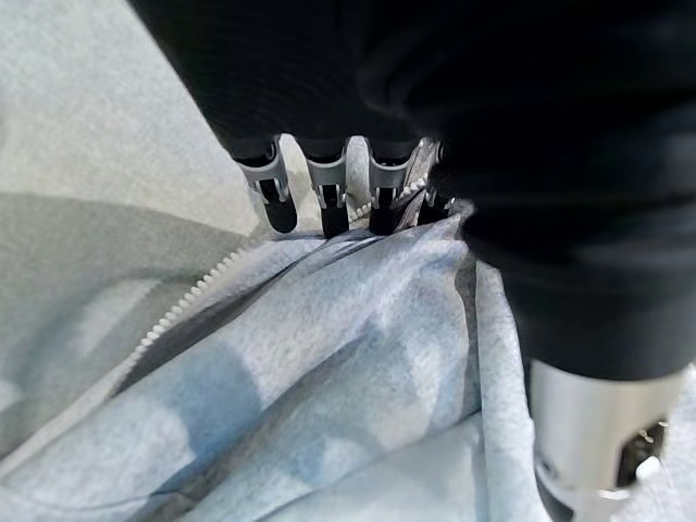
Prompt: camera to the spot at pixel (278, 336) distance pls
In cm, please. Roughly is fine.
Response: 10 centimetres

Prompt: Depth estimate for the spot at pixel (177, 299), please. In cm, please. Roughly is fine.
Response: 17 centimetres

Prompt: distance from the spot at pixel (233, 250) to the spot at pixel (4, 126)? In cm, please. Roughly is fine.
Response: 10 centimetres

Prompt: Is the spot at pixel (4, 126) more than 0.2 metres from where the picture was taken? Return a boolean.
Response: false

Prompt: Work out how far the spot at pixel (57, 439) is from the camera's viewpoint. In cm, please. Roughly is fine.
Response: 8 centimetres

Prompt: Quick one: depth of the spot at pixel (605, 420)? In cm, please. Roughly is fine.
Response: 6 centimetres

